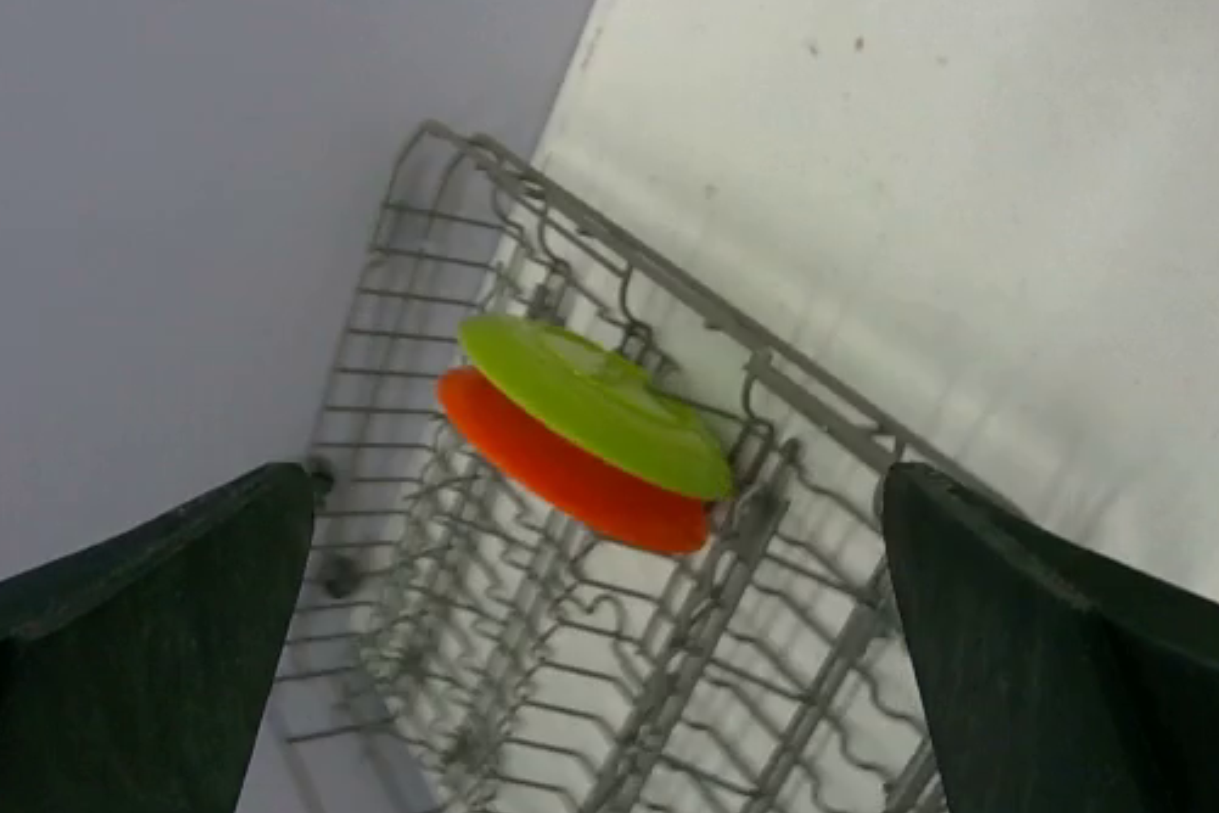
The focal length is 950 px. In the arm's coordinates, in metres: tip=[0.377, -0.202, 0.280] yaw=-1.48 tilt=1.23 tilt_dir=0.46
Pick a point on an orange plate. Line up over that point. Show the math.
Orange plate: pixel (563, 475)
Going straight down, the gripper lands at: (1167, 521)
Error right in the picture ≈ -0.186 m
Error up in the picture ≈ 0.021 m
Picture right, in the arm's axes = (cos(yaw), sin(yaw)) = (cos(-1.48), sin(-1.48)) = (0.091, -0.996)
Picture up, in the arm's axes = (-sin(yaw), cos(yaw)) = (0.996, 0.091)
Move = error right × picture right + error up × picture up = -0.186 × (0.091, -0.996) + 0.021 × (0.996, 0.091) = (0.004, 0.187) m
New position = tip + move = (0.377, -0.202) + (0.004, 0.187) = (0.381, -0.015) m
Length of the move = √(0.004² + 0.187²) = 0.187 m
Lined up already (within 0.02 m)? 0.187 ≥ 0.02, so no
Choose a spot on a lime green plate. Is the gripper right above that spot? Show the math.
Lime green plate: pixel (587, 402)
Going straight down, the gripper lands at: (1167, 521)
Error right in the picture ≈ -0.176 m
Error up in the picture ≈ 0.050 m
Picture right, in the arm's axes = (cos(yaw), sin(yaw)) = (cos(-1.48), sin(-1.48)) = (0.091, -0.996)
Picture up, in the arm's axes = (-sin(yaw), cos(yaw)) = (0.996, 0.091)
Move = error right × picture right + error up × picture up = -0.176 × (0.091, -0.996) + 0.050 × (0.996, 0.091) = (0.034, 0.180) m
New position = tip + move = (0.377, -0.202) + (0.034, 0.180) = (0.411, -0.022) m
Length of the move = √(0.034² + 0.180²) = 0.183 m
Lined up (within 0.02 m)? 0.183 ≥ 0.02, so no
